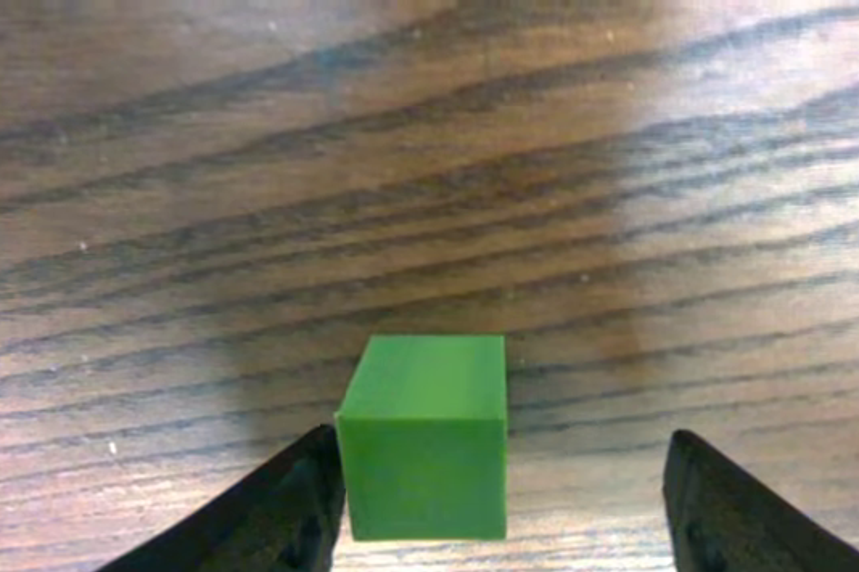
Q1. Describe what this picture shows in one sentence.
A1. A green block sits on a brown wood-grain surface, between the two dark fingers of an open gripper and close to the left one.

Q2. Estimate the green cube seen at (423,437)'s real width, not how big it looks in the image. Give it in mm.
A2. 25 mm.

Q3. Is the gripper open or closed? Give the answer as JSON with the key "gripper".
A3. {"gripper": "open"}

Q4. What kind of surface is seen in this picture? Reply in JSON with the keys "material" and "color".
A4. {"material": "wood grain", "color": "brown"}

